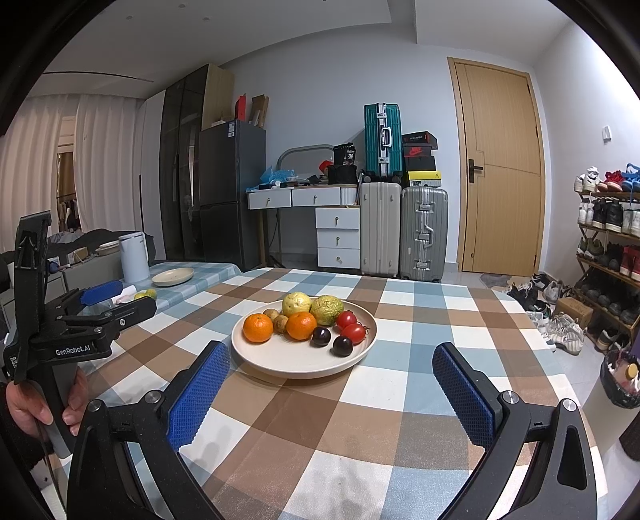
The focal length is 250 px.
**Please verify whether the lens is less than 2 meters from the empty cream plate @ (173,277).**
Yes.

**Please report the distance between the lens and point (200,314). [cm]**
41

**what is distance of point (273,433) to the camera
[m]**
0.19

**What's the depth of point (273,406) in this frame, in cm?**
22

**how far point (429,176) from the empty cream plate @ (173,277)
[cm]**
180

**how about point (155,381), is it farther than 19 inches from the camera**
No.

